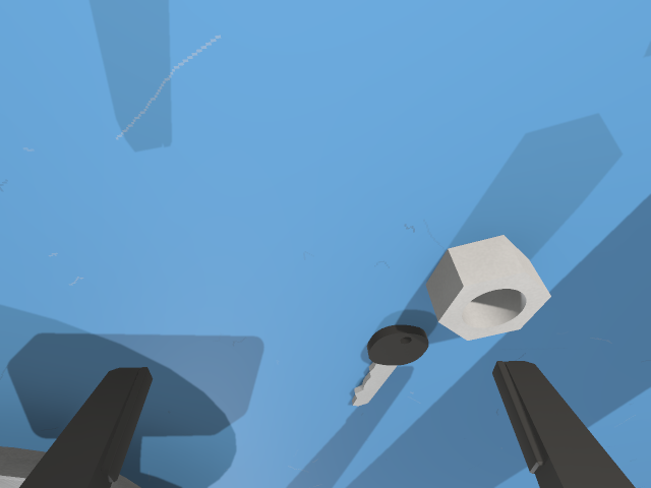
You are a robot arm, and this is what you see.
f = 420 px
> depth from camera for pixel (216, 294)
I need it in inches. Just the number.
4.6
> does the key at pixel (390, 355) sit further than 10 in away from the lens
No
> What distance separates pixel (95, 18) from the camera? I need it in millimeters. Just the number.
68
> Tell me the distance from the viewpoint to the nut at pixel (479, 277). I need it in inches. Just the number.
4.0
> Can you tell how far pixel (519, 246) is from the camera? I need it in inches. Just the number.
4.5
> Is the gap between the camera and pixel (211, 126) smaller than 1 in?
No
